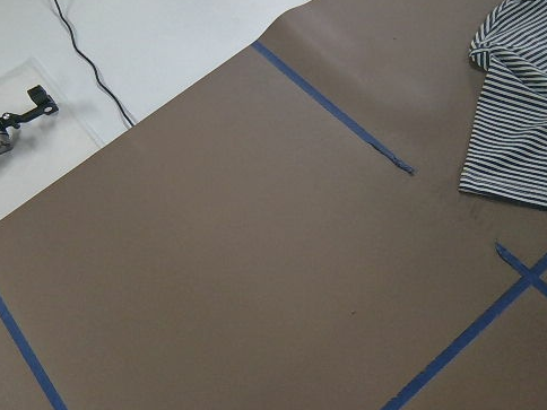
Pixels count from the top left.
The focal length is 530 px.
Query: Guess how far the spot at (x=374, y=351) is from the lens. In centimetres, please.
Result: 47
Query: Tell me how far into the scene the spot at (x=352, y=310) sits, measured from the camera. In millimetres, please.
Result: 487
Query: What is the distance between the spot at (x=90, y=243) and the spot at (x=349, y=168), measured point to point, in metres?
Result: 0.28
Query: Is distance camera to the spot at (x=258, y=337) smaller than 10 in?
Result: No
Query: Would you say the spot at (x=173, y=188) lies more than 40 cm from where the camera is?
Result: Yes
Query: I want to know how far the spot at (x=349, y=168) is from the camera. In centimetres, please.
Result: 56
